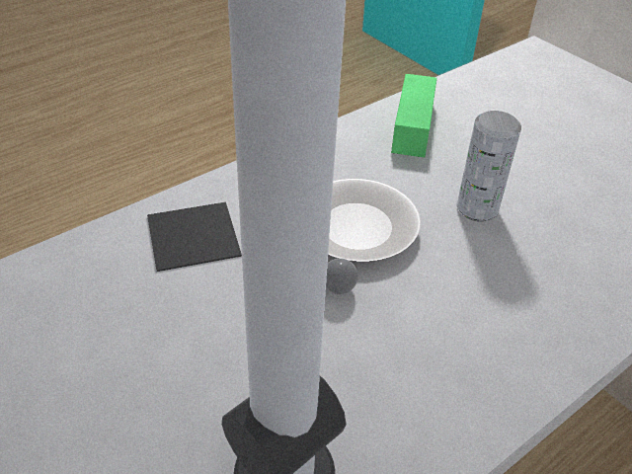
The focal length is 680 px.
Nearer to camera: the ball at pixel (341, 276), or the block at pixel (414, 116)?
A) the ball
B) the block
A
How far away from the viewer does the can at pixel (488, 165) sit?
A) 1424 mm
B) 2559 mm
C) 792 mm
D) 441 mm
C
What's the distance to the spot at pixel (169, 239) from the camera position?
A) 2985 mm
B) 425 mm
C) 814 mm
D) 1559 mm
C
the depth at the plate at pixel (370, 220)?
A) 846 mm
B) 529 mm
A
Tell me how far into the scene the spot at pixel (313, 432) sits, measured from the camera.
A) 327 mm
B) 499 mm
B
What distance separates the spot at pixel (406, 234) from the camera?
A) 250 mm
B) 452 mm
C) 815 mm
C
